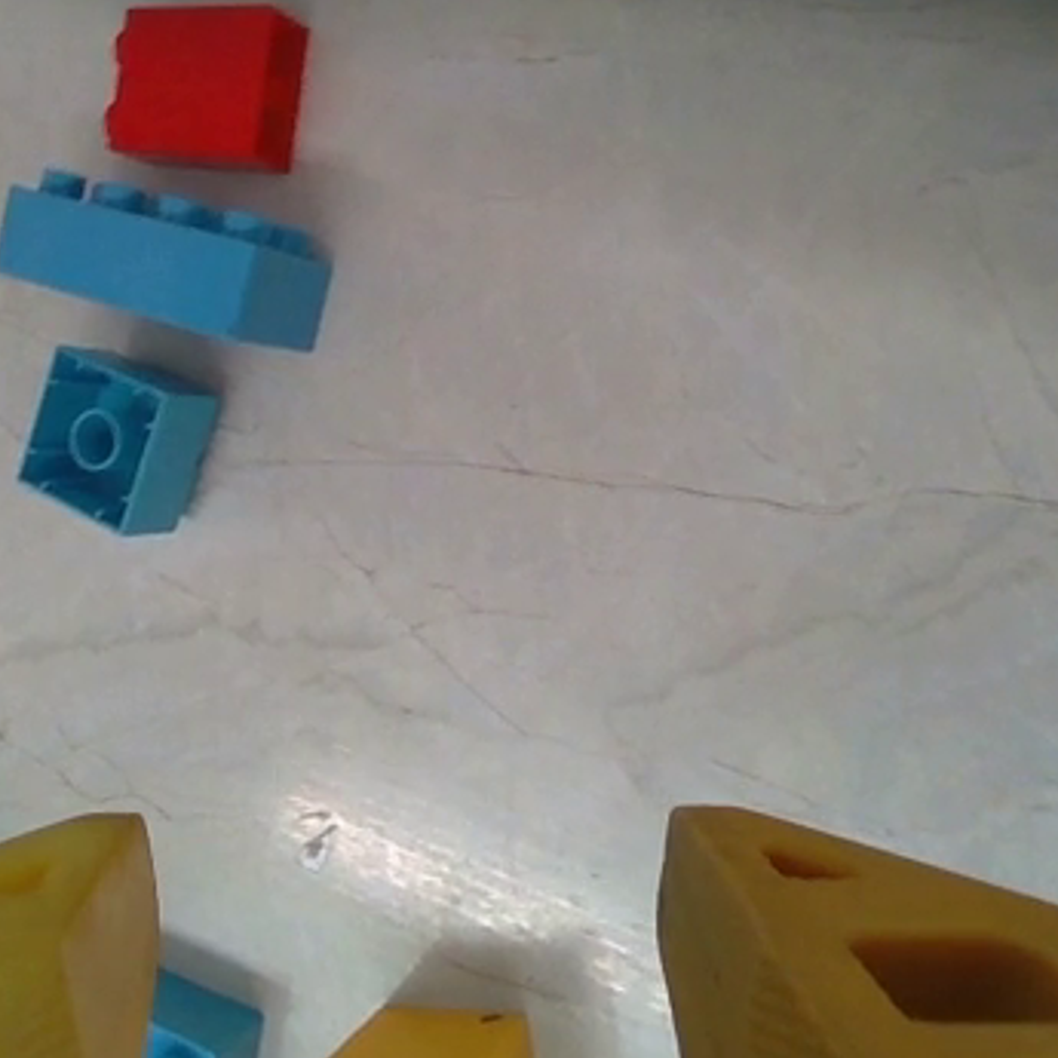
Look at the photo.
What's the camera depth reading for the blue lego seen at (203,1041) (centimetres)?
About 24.6 centimetres

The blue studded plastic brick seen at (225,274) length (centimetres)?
About 7.0 centimetres

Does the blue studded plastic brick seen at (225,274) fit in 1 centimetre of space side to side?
No

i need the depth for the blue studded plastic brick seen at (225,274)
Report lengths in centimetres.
About 22.9 centimetres

